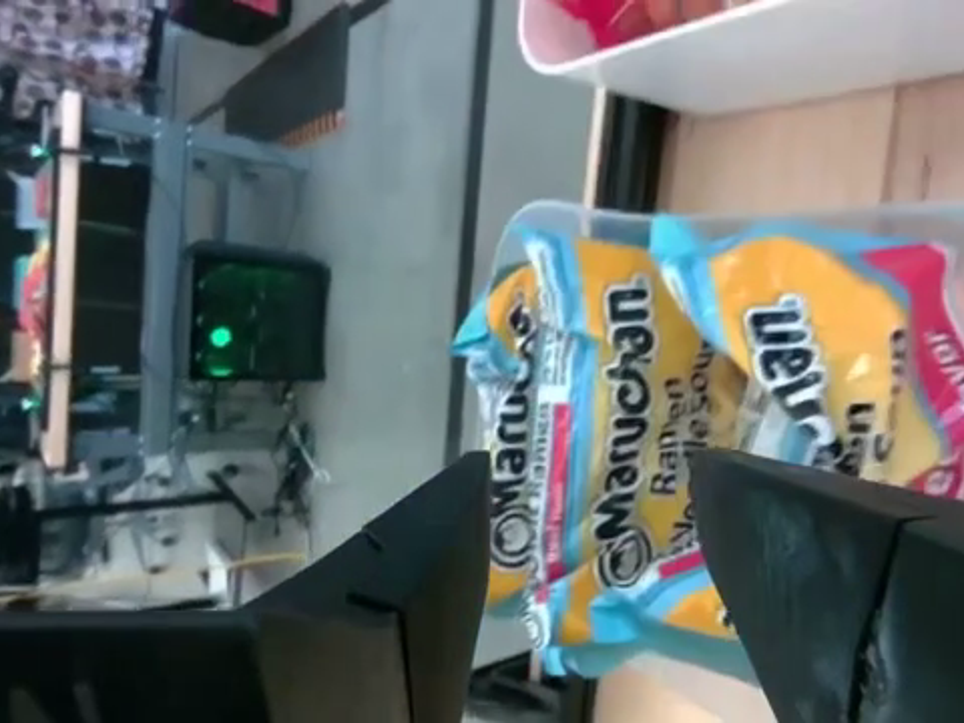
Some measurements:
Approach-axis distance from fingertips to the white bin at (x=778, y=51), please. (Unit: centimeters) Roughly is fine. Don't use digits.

Twelve centimetres

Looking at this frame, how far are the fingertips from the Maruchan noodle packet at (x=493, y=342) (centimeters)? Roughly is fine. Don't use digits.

Eleven centimetres

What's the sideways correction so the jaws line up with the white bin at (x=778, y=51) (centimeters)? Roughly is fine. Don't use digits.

Seven centimetres to the right

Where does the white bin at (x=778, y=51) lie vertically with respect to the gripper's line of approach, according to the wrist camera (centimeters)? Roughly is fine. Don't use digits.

Eight centimetres up

